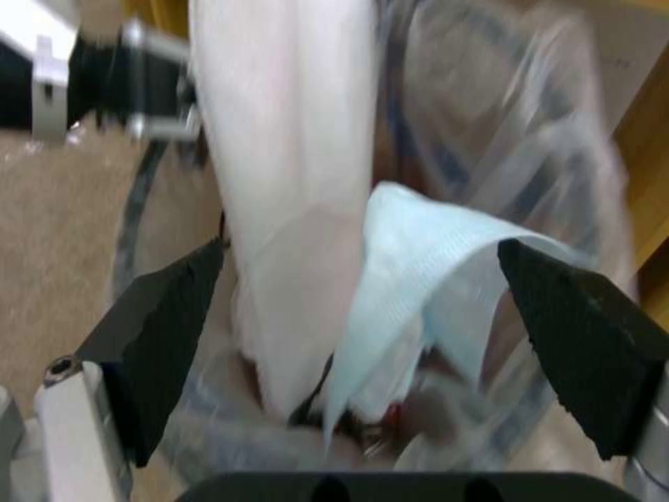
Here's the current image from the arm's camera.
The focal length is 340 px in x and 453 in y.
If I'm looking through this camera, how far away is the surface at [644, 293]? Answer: 64.8 centimeters.
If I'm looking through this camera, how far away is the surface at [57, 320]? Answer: 56.6 centimeters.
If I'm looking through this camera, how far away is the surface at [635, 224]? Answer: 61.9 centimeters.
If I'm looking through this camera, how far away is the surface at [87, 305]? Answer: 58.4 centimeters.
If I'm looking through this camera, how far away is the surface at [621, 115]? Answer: 89.5 centimeters.
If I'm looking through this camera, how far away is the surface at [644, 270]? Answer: 65.8 centimeters.
